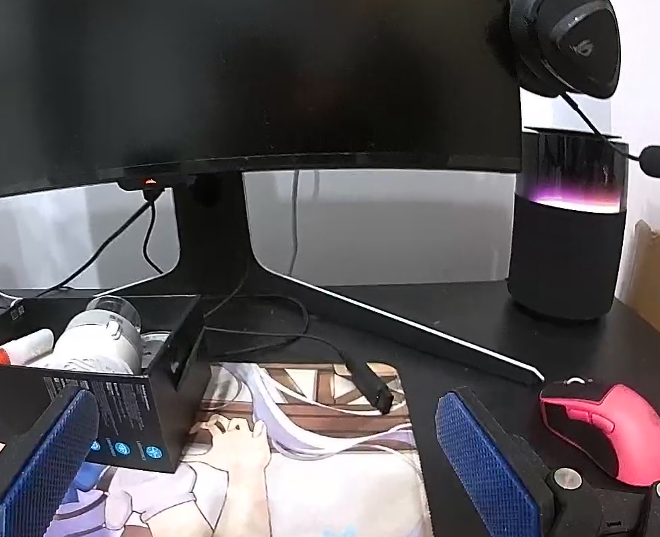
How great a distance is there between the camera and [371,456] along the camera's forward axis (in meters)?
0.24

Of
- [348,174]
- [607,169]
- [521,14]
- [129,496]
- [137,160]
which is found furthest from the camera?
[348,174]

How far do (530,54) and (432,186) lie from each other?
37.5 centimetres

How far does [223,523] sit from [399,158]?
276 mm

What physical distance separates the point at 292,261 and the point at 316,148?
354mm

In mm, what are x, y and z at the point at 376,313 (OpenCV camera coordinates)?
(45, 43, 401)

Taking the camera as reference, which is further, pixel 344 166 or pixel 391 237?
pixel 391 237

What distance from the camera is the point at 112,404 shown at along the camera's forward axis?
7.95 inches

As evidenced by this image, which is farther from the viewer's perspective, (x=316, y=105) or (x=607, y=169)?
(x=607, y=169)

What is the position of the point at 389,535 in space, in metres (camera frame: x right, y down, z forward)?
(0.036, 0.137, 0.181)

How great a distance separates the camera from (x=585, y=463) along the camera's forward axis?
8.50 inches

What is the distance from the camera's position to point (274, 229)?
0.63 metres

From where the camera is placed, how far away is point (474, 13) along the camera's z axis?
27.3 cm

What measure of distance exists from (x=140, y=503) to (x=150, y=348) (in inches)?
4.95

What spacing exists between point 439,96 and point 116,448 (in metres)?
0.34

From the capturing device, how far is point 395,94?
295mm

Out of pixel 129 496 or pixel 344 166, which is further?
pixel 344 166

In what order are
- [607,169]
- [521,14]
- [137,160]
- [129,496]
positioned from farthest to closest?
[607,169] → [137,160] → [521,14] → [129,496]

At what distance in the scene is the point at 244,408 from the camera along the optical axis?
11.35 inches

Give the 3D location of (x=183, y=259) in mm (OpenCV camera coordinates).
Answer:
(-181, -12, 491)

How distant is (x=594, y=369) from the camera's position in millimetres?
317

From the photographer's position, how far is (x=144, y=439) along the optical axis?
0.689 ft

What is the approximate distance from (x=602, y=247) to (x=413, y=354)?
0.23 m
